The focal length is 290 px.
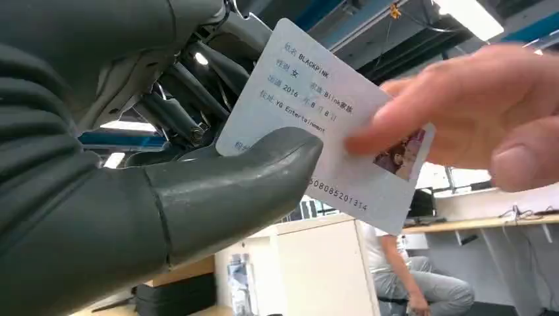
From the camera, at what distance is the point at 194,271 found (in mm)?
951
